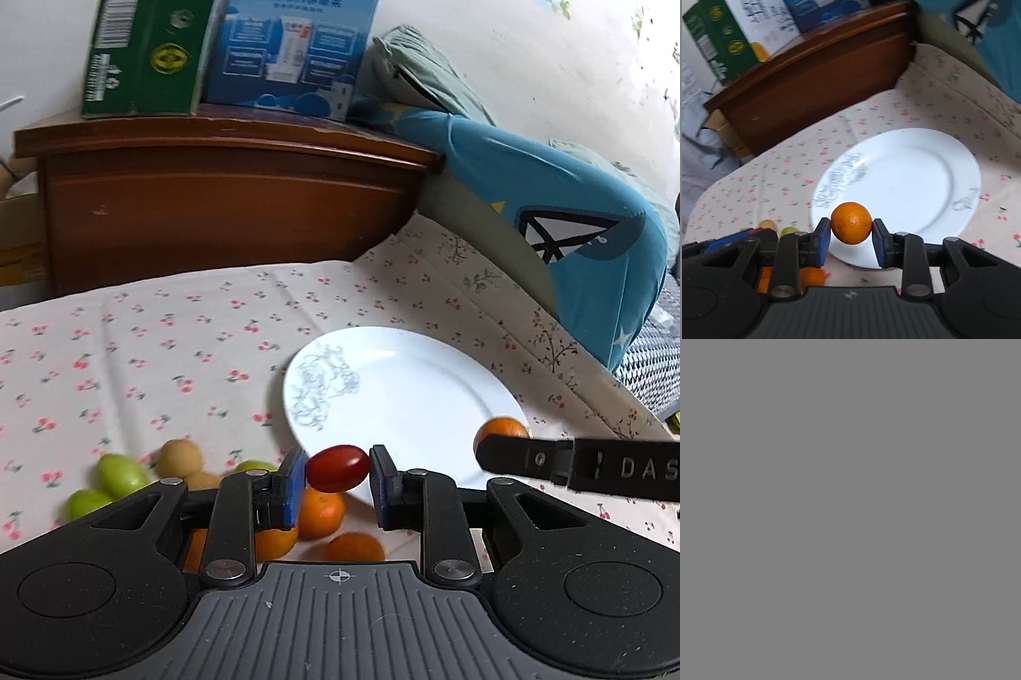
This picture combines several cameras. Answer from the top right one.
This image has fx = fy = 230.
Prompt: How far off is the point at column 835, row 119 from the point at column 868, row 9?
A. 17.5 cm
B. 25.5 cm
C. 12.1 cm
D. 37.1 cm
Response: B.

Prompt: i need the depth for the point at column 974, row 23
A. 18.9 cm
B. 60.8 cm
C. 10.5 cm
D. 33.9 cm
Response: A.

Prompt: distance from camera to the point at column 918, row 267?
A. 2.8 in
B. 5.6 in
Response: A.

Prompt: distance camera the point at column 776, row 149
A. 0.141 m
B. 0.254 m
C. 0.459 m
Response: C.

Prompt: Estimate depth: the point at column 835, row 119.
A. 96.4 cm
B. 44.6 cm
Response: B.

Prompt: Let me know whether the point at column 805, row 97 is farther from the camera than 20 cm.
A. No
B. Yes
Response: B.

